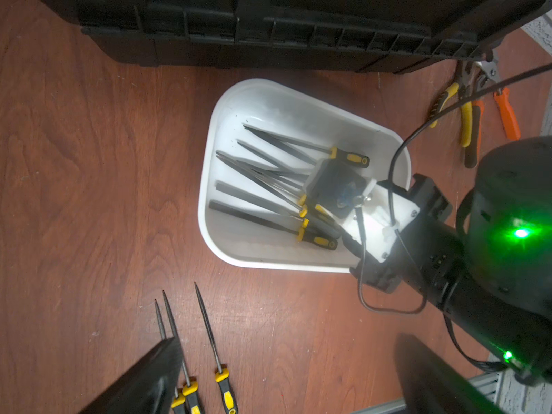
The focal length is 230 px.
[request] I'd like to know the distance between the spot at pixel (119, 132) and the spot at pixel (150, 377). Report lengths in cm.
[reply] 23cm
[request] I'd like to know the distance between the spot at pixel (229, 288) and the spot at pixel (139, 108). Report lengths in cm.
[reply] 21cm
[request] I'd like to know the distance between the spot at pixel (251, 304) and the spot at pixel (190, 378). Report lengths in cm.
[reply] 11cm
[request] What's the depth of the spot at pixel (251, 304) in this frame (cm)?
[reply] 31cm
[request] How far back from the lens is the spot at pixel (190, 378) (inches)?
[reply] 11in
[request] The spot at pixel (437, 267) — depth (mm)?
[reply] 176mm
